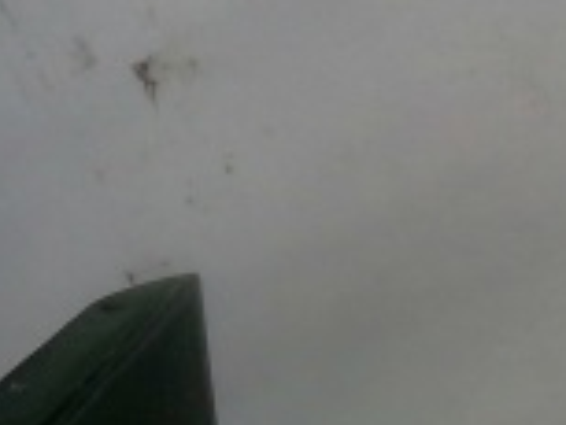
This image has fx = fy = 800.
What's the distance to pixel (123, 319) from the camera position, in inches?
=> 3.5 in
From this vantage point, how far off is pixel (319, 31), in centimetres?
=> 17.0 cm
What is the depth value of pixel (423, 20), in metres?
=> 0.166 m
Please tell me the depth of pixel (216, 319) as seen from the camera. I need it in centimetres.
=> 17.8 cm
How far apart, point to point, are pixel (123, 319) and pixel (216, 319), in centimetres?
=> 9.0 cm
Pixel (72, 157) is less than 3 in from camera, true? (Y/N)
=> N
